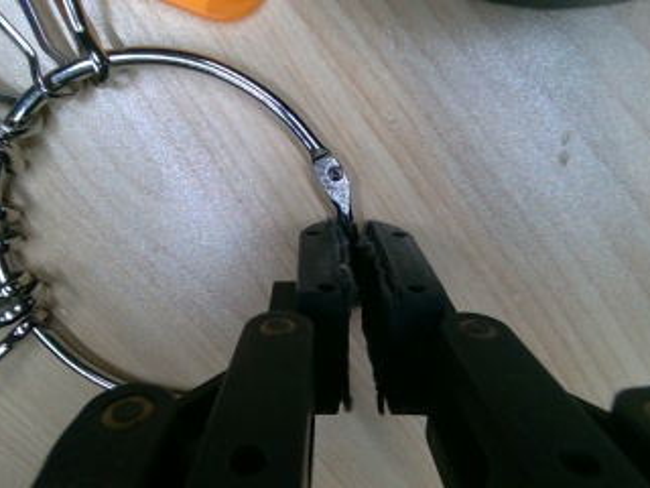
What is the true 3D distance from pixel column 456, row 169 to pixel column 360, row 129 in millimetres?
About 24 millimeters.

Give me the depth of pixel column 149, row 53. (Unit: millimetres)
About 91 millimeters.

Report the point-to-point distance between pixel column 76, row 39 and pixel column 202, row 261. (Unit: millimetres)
About 55 millimeters.

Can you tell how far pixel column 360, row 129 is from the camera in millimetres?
About 100 millimeters.

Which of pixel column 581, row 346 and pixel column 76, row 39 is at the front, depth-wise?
Pixel column 76, row 39.

